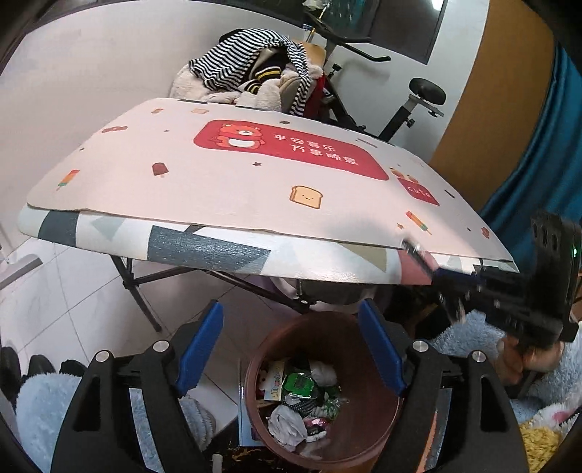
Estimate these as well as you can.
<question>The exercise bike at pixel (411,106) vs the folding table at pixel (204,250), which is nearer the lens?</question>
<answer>the folding table</answer>
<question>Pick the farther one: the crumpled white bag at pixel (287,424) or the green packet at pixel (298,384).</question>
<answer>the green packet</answer>
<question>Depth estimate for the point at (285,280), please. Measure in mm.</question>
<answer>approx. 532 mm</answer>
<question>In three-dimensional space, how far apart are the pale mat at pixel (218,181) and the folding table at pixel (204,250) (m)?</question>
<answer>approx. 0.11 m</answer>
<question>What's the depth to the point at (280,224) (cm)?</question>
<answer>approx. 23 cm</answer>
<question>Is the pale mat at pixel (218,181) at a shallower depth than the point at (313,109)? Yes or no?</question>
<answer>yes</answer>
